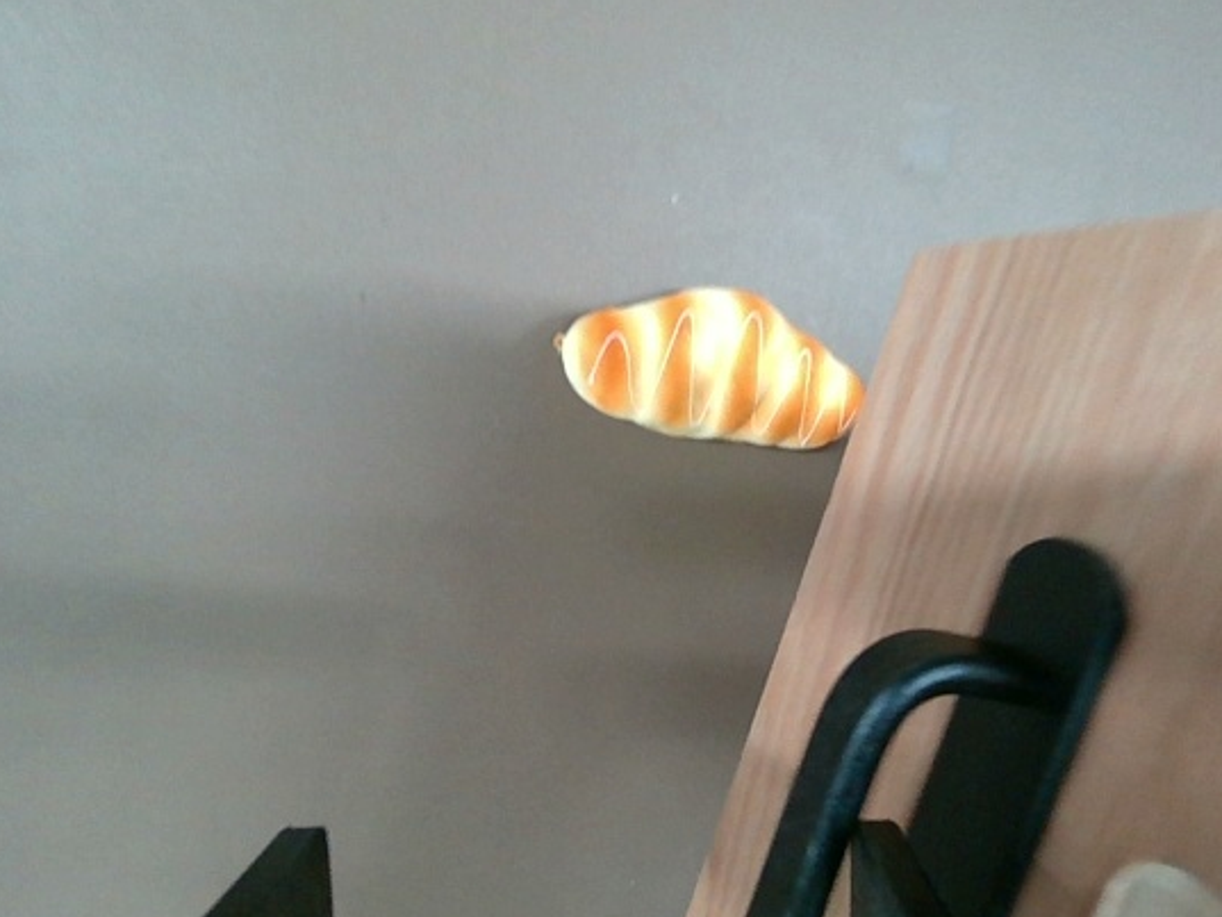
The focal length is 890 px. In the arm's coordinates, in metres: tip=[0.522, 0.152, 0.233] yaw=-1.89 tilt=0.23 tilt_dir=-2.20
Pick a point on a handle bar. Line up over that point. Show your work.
Handle bar: pixel (870, 740)
Spot straight below the gripper: (502, 515)
Offset right in the picture: about 0.045 m
Offset up in the picture: about 0.018 m (measured parallel to the ground, though from here the point appears below the landing spot)
Picture right, in the arm's axes = (cos(yaw), sin(yaw)) = (cos(-1.89), sin(-1.89)) = (-0.314, -0.949)
Picture up, in the arm's axes = (-sin(yaw), cos(yaw)) = (0.949, -0.314)
Move = offset right * picture right + offset up * picture up = 0.045 * (-0.314, -0.949) + 0.018 * (0.949, -0.314) = (0.003, -0.048) m
New position = tip + move = (0.522, 0.152) + (0.003, -0.048) = (0.525, 0.104) m
Length of the move = sqrt(0.003^2 + (-0.048)^2) = 0.048 m
Already lined up (within 0.02 m)? 0.048 >= 0.02, so no
